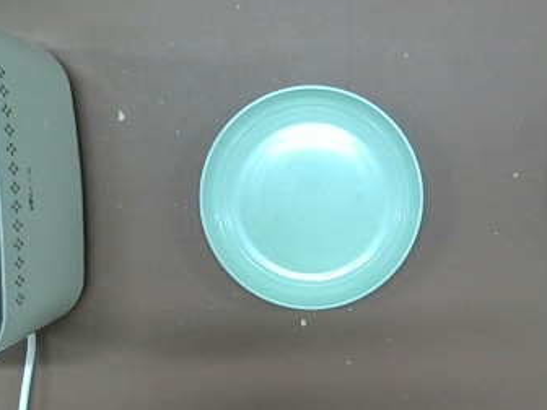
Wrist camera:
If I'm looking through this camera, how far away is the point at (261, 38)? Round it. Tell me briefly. From the lens, the point at (261, 38) is about 58 cm away.
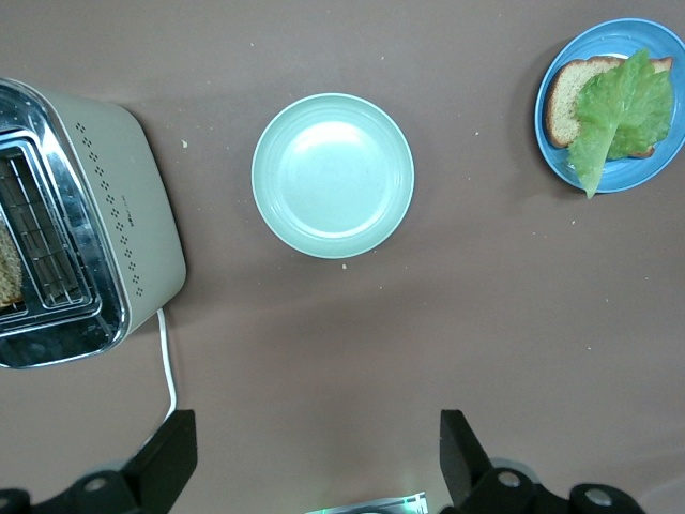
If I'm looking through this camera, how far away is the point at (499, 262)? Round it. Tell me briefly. From the lens, the point at (499, 262) is about 56 cm away.
